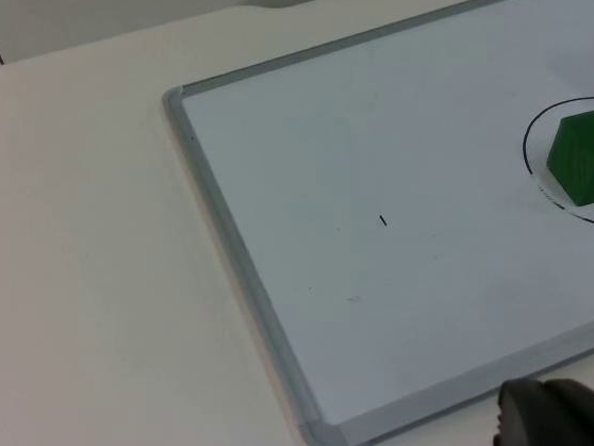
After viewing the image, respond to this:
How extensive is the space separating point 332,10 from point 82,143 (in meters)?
0.307

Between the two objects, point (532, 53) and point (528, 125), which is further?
point (532, 53)

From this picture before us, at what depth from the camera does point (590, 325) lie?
1.414ft

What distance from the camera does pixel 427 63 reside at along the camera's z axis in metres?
0.632

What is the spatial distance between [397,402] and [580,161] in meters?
0.227

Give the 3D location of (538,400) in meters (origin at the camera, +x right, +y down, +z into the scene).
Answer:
(0.039, 0.029, 0.106)

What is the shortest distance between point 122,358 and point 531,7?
533mm

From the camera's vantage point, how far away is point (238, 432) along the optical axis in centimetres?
39.7

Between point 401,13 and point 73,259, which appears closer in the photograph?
point 73,259

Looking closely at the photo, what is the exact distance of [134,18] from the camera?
70.4 cm

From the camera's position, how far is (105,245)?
50.7cm

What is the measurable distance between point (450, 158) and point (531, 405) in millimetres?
455

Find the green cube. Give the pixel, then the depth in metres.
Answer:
(591, 157), 0.472 metres

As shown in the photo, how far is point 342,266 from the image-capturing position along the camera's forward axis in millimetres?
475

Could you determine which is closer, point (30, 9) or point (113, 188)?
point (113, 188)

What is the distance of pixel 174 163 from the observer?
1.860 feet

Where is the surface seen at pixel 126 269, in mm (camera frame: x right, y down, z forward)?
(-129, 35, 489)

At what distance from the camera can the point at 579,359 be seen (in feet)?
1.367
